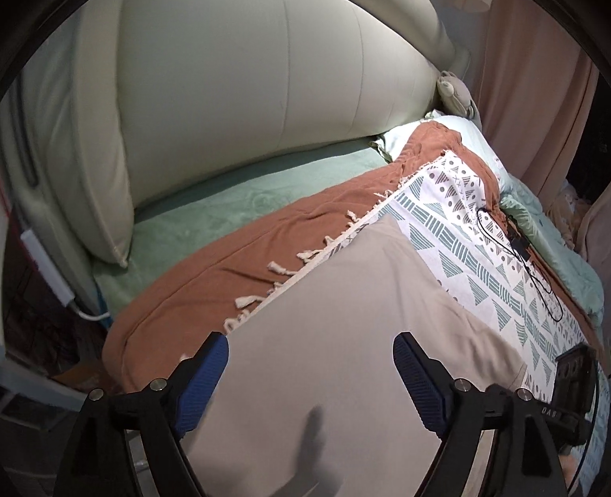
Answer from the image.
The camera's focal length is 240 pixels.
Q: Not the pixel distance, the real one: how far is the rust blanket seen at column 236, row 263 from the padded cream headboard seen at column 248, row 92?
A. 23.2cm
B. 39.2cm
A: A
Q: Not the pixel distance, the real one: how far is the surface at column 424, row 192 from the green sheet seen at column 213, row 214?
A. 48.5cm
B. 15.8cm
C. 23.0cm
D. 33.4cm
A: A
Q: Not the pixel distance, the real one: how far is the large beige garment seen at column 367, row 310 from the patterned bedspread seen at column 484, row 246?
A. 13.3cm
B. 49.1cm
C. 94.4cm
D. 25.5cm
A: B
Q: Not the pixel distance, the real one: how far is the surface at column 404, row 248 from the surface at column 413, row 183?
A. 7.6cm
B. 28.7cm
C. 14.7cm
A: B
Q: Not the pixel distance, the real one: how far is the surface at column 376, row 440 from the surface at column 256, row 96?
A. 81.9cm
B. 42.2cm
A: B
Q: Not the pixel distance, the real one: how far is the surface at column 370, row 159 from the surface at column 406, row 91?
A. 58.1cm
B. 29.8cm
C. 15.2cm
A: B
Q: The green sheet seen at column 213, row 214: more than 20cm from the lens or not?
A. No
B. Yes
A: B
